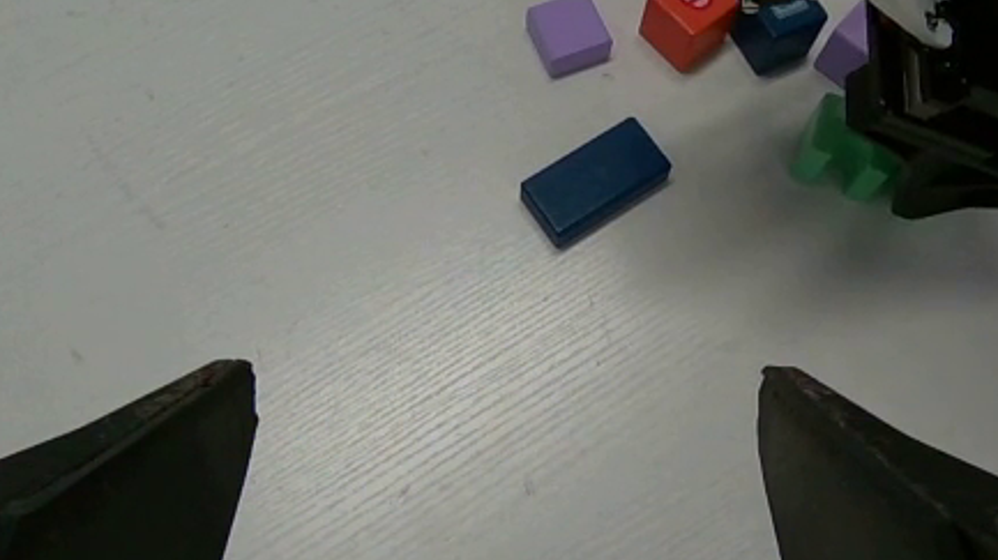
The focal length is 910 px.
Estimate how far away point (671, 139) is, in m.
0.406
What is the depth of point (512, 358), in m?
0.372
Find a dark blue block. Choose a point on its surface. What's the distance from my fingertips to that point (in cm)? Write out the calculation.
Where the fingertips would meet: at (500, 385), depth ≈ 14.9 cm
Dark blue block: at (768, 54), depth ≈ 40.3 cm
Ahead = object depth - fingertip depth = 40.3 - 14.9 = 25.4 cm
Right of the fingertips ≈ 11.0 cm
Down from the fingertips ≈ -11.9 cm
Total distance = √(ahead² + right² + down²) = √(25.4² + 11.0² + (-11.9)²) = 30.1 cm
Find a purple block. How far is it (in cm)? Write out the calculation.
Position in the image: (568, 33)
Edge pixels: (556, 0), (583, 68)
Apparent span = √((583 - 556)² + (68 - 0)²) = 73 px
True span ≈ 3.3 cm
Distance from the camera = focal length × true span / apparent span = 910 × 3.3 / 73 = 41.1 cm
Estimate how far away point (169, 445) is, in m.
0.117
